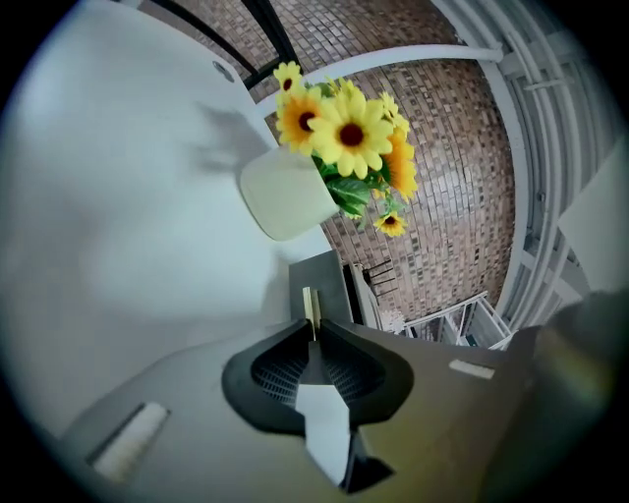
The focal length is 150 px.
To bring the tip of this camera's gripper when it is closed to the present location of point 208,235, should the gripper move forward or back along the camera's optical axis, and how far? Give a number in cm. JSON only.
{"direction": "back", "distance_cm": 1.9}

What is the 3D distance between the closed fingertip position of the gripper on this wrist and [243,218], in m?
0.112

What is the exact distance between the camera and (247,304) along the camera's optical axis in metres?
0.101

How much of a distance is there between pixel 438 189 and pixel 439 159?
20.0cm

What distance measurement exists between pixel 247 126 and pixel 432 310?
1.952 meters

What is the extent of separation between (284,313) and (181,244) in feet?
0.338

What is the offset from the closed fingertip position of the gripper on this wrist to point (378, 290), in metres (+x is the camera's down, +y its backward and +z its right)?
(0.303, -1.121, 0.559)

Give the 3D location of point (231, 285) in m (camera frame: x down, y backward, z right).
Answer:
(0.025, -0.096, -0.059)

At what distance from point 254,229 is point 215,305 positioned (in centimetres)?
7.9

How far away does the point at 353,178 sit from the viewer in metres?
0.138

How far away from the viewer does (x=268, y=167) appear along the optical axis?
0.386 feet

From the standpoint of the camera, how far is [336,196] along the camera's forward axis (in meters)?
0.153

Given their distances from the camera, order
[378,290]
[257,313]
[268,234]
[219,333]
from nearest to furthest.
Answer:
1. [219,333]
2. [257,313]
3. [268,234]
4. [378,290]

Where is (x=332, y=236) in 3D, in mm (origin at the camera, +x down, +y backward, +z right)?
(-101, -1066, 129)

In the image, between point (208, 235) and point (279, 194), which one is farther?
point (279, 194)

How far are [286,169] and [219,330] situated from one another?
130 millimetres

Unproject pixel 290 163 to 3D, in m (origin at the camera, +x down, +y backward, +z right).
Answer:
(-0.074, -0.115, -0.021)

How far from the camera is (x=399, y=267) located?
1.106m

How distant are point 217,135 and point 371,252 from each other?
1.109m

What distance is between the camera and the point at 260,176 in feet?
0.395

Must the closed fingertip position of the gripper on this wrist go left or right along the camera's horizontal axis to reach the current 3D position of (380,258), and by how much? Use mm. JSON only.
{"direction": "right", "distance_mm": 504}

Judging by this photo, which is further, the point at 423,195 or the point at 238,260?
the point at 423,195

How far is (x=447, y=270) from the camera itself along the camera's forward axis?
1.053 metres

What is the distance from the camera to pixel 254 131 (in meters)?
0.202

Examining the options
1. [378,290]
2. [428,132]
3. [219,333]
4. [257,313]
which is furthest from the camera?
[378,290]

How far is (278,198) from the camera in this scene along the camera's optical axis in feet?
0.412
